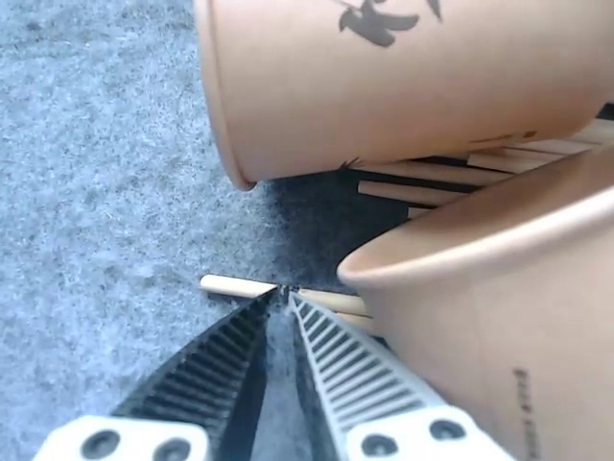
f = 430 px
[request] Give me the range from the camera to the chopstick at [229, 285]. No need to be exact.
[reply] It's 0.14m away.
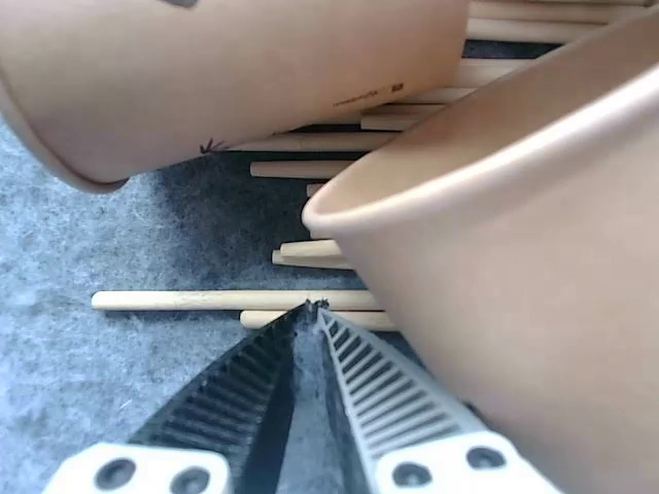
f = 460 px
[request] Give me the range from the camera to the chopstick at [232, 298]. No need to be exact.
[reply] It's 0.13m away.
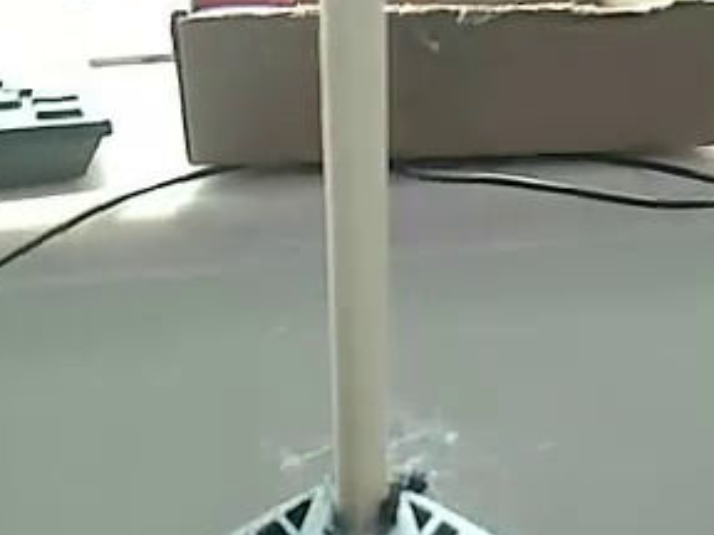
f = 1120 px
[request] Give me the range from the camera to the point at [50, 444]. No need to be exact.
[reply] It's 0.41m away.
